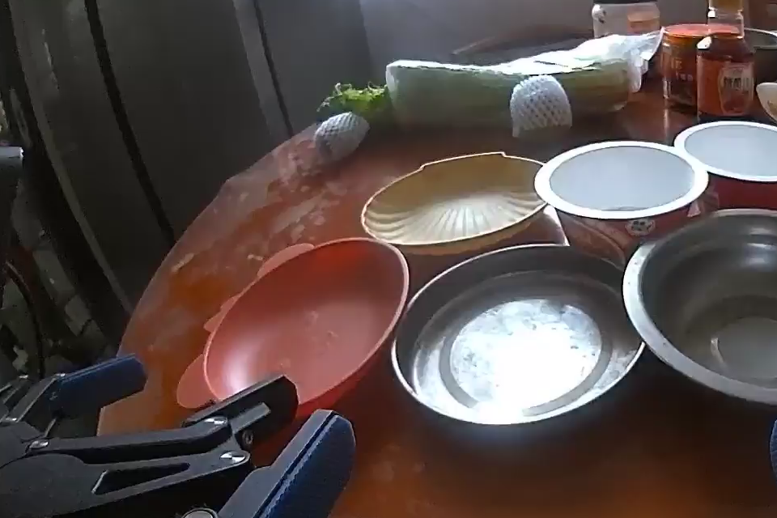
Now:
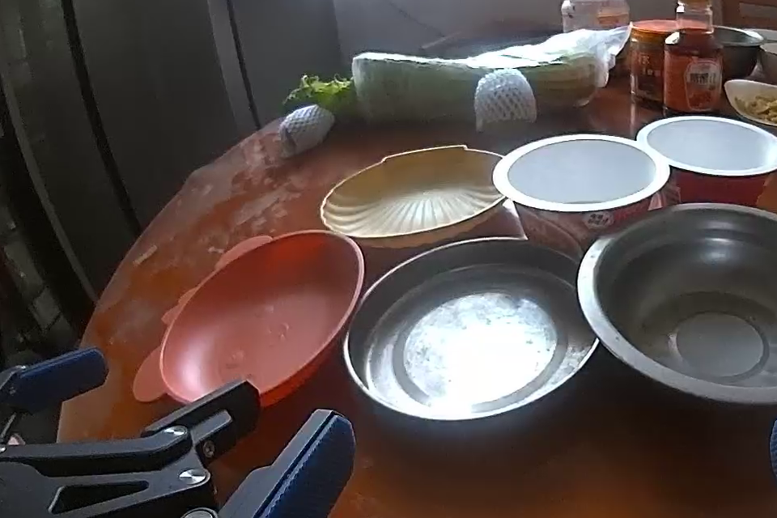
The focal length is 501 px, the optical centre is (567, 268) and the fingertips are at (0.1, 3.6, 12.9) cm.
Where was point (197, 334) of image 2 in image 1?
[241, 342]
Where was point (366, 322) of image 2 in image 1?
[412, 329]
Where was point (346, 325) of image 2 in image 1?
[393, 332]
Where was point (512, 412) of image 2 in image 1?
[562, 416]
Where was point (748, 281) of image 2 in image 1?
out of view
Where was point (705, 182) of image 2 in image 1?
[742, 188]
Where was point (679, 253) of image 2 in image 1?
[720, 259]
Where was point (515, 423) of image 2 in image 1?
[565, 427]
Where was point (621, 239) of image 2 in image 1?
[663, 245]
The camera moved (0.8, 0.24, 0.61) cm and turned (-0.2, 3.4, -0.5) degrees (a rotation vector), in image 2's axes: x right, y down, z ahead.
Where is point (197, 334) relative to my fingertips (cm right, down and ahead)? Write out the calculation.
Same point in image 1: (241, 342)
Lens distortion: too large to triangulate
Depth by eye ≈ 24.8 cm
Right of the camera ≈ -23.1 cm
Down from the camera ≈ 4.1 cm
From the fingertips = (right, down, depth) − fingertips = (-23.1, 4.1, 24.8) − (0.1, 3.6, 12.9) = (-23.2, 0.5, 11.9) cm
Between the fingers? no
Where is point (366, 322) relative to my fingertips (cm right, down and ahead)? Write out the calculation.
Same point in image 1: (412, 329)
Lens distortion: too large to triangulate
Depth by eye ≈ 26.2 cm
Right of the camera ≈ -11.2 cm
Down from the camera ≈ 3.0 cm
From the fingertips = (right, down, depth) − fingertips = (-11.2, 3.0, 26.2) − (0.1, 3.6, 12.9) = (-11.3, -0.6, 13.3) cm
Between the fingers? no
